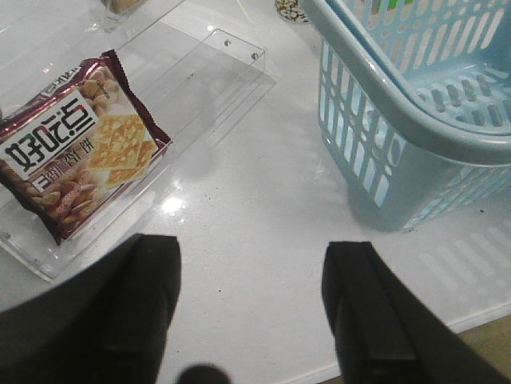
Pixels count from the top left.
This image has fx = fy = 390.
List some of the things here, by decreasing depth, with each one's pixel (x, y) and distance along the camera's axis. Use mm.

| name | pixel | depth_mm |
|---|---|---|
| clear plastic tray | [186, 83] | 510 |
| brown snack package | [85, 137] | 349 |
| light blue plastic basket | [414, 106] | 234 |

